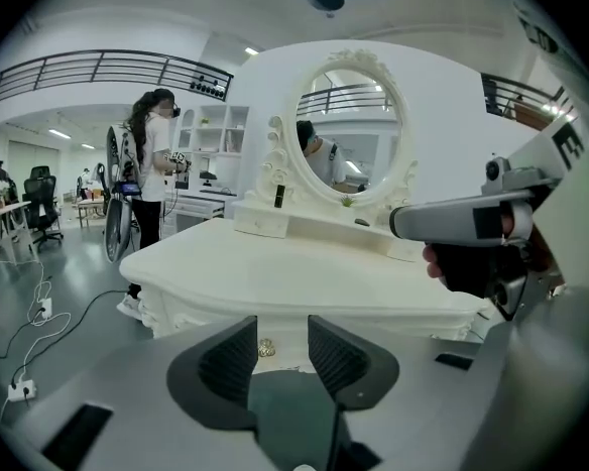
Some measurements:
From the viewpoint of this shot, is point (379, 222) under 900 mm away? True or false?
true

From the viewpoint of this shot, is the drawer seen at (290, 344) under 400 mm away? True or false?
true

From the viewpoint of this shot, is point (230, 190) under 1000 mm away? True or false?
false

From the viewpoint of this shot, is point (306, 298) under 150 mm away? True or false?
false

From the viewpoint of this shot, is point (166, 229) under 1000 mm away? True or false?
false

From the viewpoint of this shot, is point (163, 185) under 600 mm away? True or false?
false

